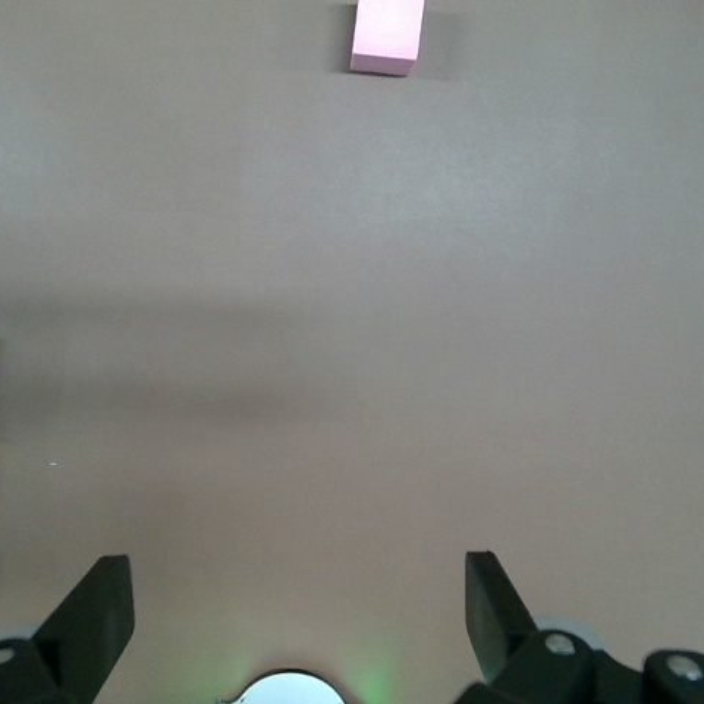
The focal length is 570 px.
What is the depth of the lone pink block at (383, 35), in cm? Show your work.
Real span ~ 5.8 cm
Endpoints: (354, 32), (419, 39)
Apparent span = sqrt((419 - 354)**2 + (39 - 32)**2) = 65 px
Depth = focal length * real span / apparent span = 570 * 5.8 / 65 = 50.9 cm
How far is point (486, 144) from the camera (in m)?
0.58
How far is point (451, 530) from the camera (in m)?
0.68
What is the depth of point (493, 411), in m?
0.64
